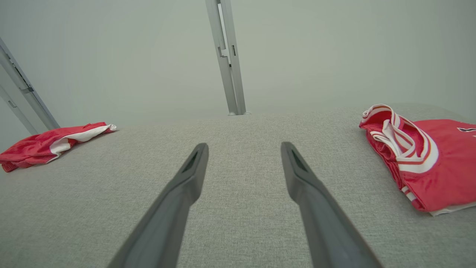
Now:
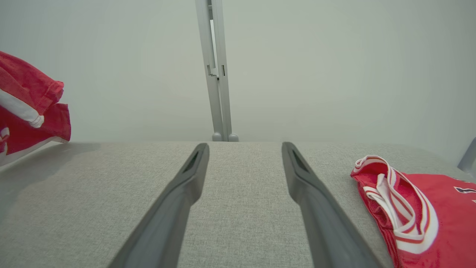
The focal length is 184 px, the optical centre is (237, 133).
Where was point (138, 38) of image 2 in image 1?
[152, 28]
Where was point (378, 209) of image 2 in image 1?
[384, 147]
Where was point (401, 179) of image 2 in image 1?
[405, 124]
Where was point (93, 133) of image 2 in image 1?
[118, 123]
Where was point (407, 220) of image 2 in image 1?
[407, 149]
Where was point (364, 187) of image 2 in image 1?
[371, 132]
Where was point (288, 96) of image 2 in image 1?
[297, 69]
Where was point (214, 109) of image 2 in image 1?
[227, 90]
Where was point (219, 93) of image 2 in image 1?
[231, 74]
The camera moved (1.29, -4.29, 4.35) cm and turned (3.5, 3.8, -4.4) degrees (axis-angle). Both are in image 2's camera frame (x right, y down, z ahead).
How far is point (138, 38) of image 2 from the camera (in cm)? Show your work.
Match in image 1: (152, 28)
Lens distortion: small
With the camera's turn undone = (152, 28) rotated by (-3.5, -3.8, 4.4) degrees = (148, 33)
Disparity in x = 148 - 138 = 10 px
Pixels from centre = 148 - 237 = -89 px
Depth = (focal length * move right - pixels from centre * move ahead) / disparity = (184 * 1.29 - (-89) * 4.35) / 10 = (237.36 - (-387.15)) / 10 = 624.51 / 10 = 62.5 cm
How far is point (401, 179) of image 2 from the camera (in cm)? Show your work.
Match in image 1: (405, 124)
Lens distortion: too large to triangulate
Estimated depth ≈ 25.6 cm
